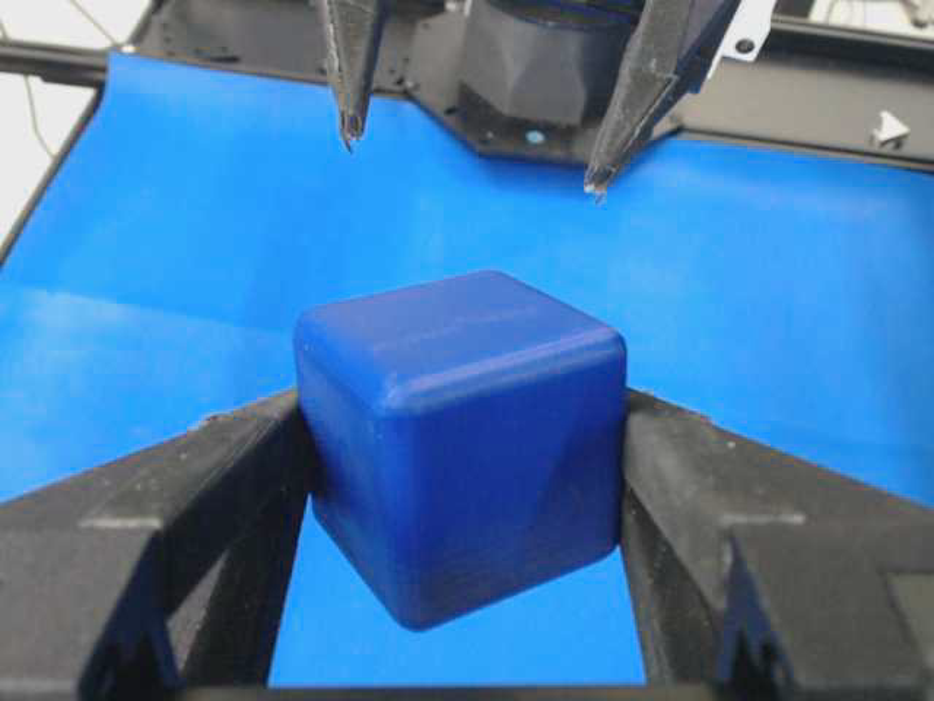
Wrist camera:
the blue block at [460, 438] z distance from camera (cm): 12.4
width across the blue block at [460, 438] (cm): 4.5
